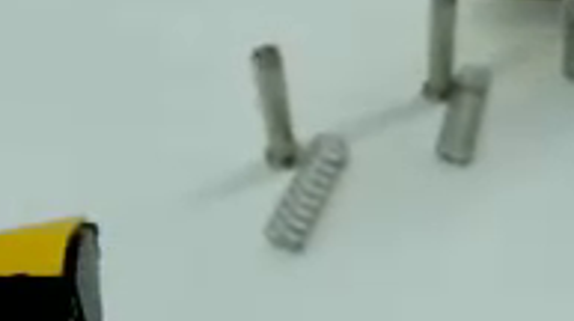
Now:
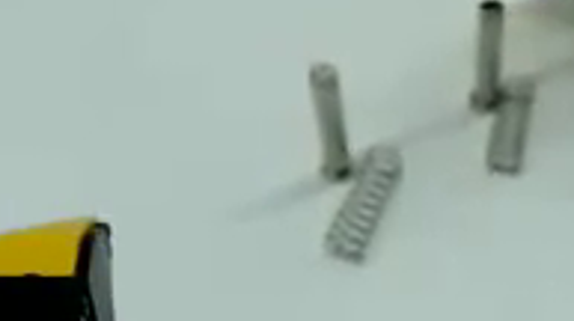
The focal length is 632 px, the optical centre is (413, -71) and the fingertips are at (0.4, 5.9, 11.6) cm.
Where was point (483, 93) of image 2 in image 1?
[436, 82]
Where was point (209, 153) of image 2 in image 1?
[155, 137]
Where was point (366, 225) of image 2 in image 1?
[309, 214]
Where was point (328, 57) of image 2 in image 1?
[273, 39]
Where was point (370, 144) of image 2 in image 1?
[316, 131]
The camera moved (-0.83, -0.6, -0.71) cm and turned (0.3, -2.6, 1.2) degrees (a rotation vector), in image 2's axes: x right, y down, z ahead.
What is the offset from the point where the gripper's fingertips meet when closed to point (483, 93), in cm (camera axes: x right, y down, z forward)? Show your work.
Same point in image 1: (436, 82)
Lens distortion: too large to triangulate
Depth: about 29.6 cm
Right of the camera: about 3.4 cm
Down from the camera: about 7.9 cm
Offset = (right, down, depth) - fingertips = (3.4, 7.9, 29.6) - (0.4, 5.9, 11.6) = (3.0, 2.0, 18.0) cm
Between the fingers? no
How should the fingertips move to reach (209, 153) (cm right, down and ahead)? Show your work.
Same point in image 1: (155, 137)
Lens distortion: too large to triangulate
Depth: about 27.4 cm
Right of the camera: about -9.6 cm
Down from the camera: about 10.6 cm
Offset = (right, down, depth) - fingertips = (-9.6, 10.6, 27.4) - (0.4, 5.9, 11.6) = (-10.0, 4.7, 15.8) cm
Between the fingers? no
